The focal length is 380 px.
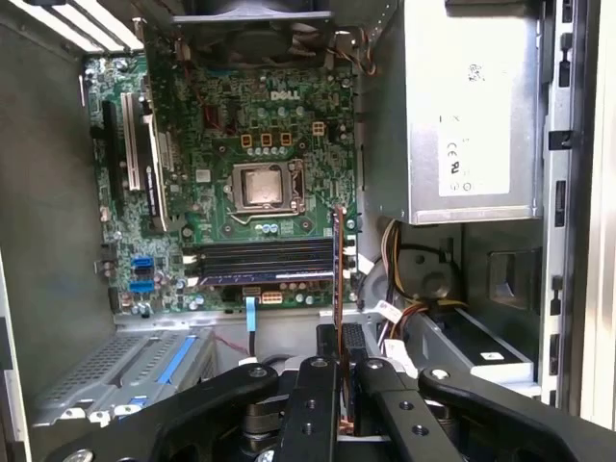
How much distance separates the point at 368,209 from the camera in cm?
35.9

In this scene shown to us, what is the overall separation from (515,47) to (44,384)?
15.07 inches

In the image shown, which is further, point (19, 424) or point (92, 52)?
point (92, 52)

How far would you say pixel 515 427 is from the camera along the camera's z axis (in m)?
0.09

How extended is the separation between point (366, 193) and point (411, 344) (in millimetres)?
152

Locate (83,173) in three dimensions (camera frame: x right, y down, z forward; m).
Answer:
(-0.202, -0.055, 0.338)

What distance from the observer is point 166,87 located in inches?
12.10

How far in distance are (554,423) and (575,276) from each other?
0.561 ft

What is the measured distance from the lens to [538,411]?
8.8 centimetres

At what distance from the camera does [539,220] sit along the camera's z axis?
0.23m

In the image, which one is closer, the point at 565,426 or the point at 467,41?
the point at 565,426

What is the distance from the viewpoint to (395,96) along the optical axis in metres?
0.24

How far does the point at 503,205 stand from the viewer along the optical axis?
0.743 ft

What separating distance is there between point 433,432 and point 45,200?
31.5cm

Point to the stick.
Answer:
(338, 255)

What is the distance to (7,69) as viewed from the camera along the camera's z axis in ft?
0.84

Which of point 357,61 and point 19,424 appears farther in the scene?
point 357,61

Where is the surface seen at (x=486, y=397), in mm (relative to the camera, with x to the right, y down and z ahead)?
(46, 41, 96)
